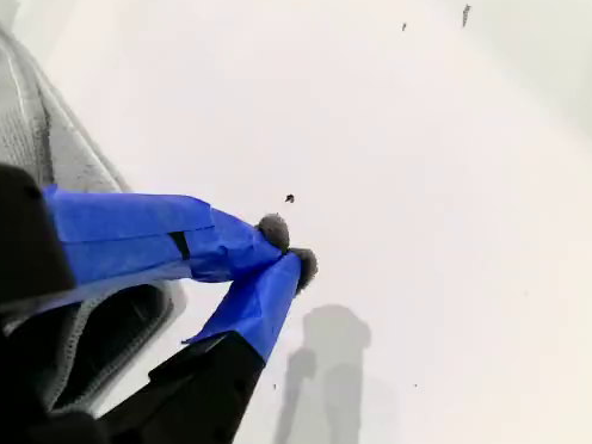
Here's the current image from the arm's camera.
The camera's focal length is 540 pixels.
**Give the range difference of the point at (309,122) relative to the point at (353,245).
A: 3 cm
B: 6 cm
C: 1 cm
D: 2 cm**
A

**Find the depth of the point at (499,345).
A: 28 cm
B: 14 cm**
B

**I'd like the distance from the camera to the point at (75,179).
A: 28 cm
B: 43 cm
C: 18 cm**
A

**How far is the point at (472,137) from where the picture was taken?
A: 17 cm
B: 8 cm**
A

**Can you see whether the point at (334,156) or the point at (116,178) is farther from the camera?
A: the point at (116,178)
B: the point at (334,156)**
A

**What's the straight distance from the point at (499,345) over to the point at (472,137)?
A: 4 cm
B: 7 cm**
B

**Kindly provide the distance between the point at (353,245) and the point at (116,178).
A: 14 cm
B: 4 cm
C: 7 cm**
A

